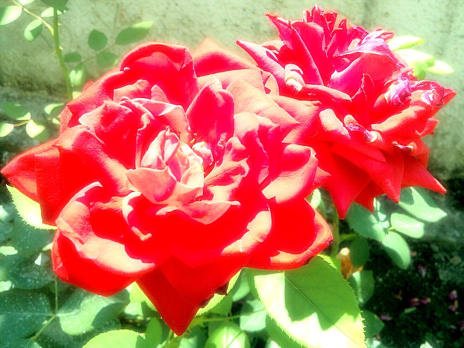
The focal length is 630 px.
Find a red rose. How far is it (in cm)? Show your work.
Position in the image: (354, 105)
Endpoints: (276, 16), (443, 192)
Size in pixels = √((443 - 276)² + (192 - 16)²) = 243 px
Physical size ≈ 8.3 cm
Distance from the camera = focal length · physical size / size in pixels = 630 · 8.3 / 243 = 21.5 cm
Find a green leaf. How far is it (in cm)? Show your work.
Position in the image: (89, 311)
Endpoints: (59, 320), (128, 298)
Size in pixels = √((128 - 59)² + (320 - 298)²) = 72 px
Physical size ≈ 3.1 cm
Distance from the camera = focal length · physical size / size in pixels = 630 · 3.1 / 72 = 27.1 cm
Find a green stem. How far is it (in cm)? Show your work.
Position in the image: (61, 55)
Endpoints: (53, 7), (70, 99)
Size in pixels = √((70 - 53)² + (99 - 7)²) = 94 px
Physical size ≈ 4.6 cm
Distance from the camera = focal length · physical size / size in pixels = 630 · 4.6 / 94 = 30.8 cm
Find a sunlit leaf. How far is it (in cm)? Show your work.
Position in the image: (420, 204)
Endpoints: (401, 192), (442, 218)
Size in pixels = √((442 - 401)² + (218 - 192)²) = 49 px
Physical size ≈ 2.4 cm
Distance from the camera = focal length · physical size / size in pixels = 630 · 2.4 / 49 = 30.9 cm
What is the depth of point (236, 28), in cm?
36.1
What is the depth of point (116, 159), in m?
0.196
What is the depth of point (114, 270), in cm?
18.0
